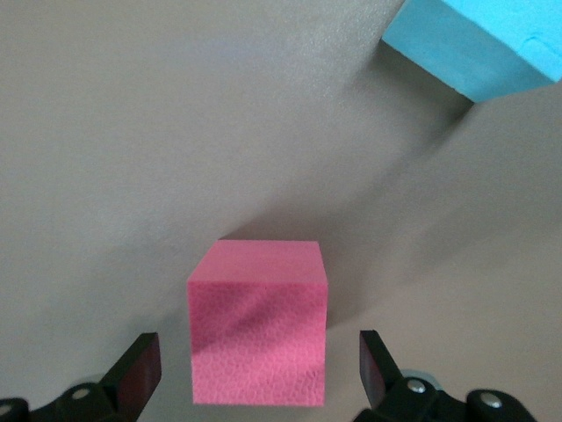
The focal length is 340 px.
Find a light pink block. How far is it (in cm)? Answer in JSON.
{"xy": [258, 292], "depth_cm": 14.2}
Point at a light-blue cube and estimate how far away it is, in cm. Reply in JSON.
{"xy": [490, 48], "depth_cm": 12.5}
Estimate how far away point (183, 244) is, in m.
0.200
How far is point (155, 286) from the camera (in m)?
0.206
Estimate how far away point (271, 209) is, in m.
0.195
